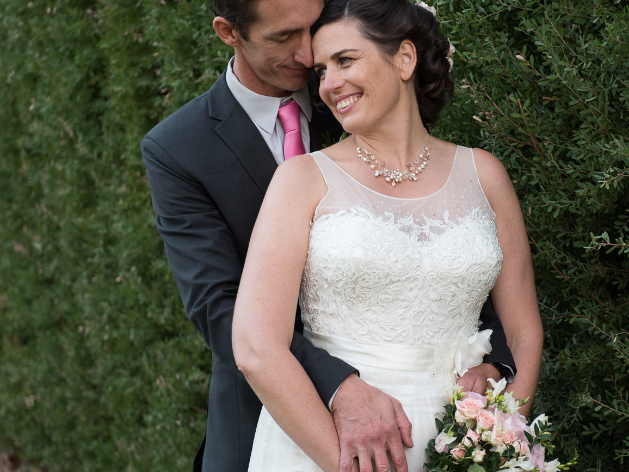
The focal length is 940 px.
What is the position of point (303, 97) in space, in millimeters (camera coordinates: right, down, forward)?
(-31, -427, 2919)

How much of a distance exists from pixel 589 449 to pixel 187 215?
4.41 feet

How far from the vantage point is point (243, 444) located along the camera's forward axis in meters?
2.86

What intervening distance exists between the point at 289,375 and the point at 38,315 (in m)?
4.11

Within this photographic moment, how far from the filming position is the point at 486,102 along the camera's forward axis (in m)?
2.64

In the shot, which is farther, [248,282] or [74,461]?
[74,461]

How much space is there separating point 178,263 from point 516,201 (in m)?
0.96

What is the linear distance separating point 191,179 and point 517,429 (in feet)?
3.83

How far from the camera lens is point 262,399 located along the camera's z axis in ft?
7.46

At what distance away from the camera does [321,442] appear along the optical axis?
225cm

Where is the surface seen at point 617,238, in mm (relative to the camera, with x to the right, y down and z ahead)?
(825, 6, 2506)

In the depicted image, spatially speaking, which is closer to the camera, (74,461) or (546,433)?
(546,433)

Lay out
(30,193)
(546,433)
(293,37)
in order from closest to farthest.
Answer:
(546,433) < (293,37) < (30,193)

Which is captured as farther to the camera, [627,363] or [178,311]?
[178,311]

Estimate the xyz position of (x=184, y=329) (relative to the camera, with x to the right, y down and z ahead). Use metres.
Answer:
(-0.62, 0.45, 4.56)

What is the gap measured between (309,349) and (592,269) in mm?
834

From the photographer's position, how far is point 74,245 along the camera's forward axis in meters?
5.50

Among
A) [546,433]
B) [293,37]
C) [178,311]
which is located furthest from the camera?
[178,311]

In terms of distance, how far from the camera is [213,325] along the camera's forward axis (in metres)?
2.50

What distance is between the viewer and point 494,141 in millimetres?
2744

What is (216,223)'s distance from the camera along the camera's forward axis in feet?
8.78

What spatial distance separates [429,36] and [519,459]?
44.0 inches

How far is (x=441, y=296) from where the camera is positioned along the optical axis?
2384mm
